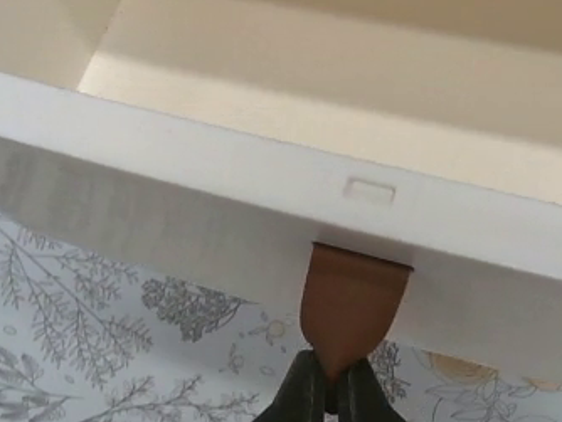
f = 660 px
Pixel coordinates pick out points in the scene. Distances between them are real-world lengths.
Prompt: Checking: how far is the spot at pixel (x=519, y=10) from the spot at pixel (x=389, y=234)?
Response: 12.3 centimeters.

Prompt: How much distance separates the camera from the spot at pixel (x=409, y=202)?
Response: 12.2 centimeters.

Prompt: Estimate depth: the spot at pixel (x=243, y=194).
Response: 12.5 centimeters.

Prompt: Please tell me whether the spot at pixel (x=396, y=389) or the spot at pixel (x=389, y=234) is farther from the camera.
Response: The spot at pixel (x=396, y=389).

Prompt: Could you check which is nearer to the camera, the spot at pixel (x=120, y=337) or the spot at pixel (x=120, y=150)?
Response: The spot at pixel (x=120, y=150).

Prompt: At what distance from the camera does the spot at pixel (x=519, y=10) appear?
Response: 20.7 centimeters.

